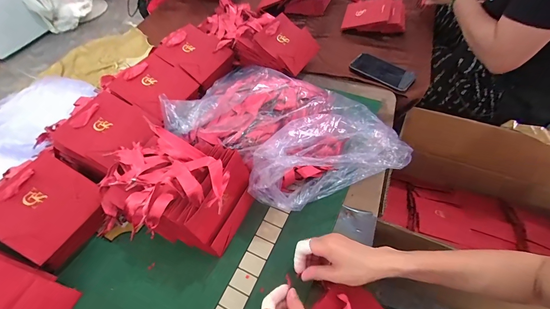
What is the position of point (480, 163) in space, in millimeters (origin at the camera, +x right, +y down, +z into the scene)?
(623, 28, 816)

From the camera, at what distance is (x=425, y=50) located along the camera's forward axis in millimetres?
816

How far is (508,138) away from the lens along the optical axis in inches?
28.59

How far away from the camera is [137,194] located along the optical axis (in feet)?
1.44

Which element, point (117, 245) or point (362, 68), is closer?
point (117, 245)

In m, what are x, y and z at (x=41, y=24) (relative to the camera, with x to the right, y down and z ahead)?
(-1.524, -0.846, 1.757)

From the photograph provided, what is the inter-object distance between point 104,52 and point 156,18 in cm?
29.1

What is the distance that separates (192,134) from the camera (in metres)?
0.56

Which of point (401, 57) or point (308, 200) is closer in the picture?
point (308, 200)

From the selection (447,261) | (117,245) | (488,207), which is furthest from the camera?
(488,207)

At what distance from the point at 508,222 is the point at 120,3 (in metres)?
2.78

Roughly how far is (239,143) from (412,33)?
2.176 ft

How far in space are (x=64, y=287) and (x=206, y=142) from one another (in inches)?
13.12

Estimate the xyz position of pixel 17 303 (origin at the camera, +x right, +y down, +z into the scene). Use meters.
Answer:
(-0.385, 0.222, 0.402)

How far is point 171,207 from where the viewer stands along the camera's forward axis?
1.279ft

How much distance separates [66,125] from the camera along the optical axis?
1.666ft

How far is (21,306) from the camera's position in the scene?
404mm

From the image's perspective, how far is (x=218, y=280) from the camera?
454 mm

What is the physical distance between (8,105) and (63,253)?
0.38 m

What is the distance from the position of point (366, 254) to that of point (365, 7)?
786 mm

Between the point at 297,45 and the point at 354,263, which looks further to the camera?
the point at 297,45

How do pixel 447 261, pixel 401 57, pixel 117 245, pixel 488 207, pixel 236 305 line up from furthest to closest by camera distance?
pixel 488 207
pixel 401 57
pixel 117 245
pixel 236 305
pixel 447 261

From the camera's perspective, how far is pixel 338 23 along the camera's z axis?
0.85 metres
